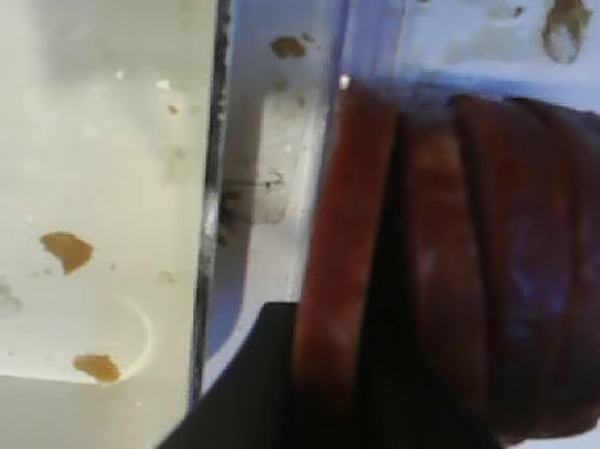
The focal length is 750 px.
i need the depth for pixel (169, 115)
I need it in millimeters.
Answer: About 154 millimeters.
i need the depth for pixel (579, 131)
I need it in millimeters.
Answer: About 119 millimeters.
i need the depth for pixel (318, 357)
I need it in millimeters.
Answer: About 97 millimeters.
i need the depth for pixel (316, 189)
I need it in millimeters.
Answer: About 162 millimeters.
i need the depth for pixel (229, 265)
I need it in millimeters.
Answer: About 176 millimeters.
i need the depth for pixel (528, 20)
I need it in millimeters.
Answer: About 144 millimeters.
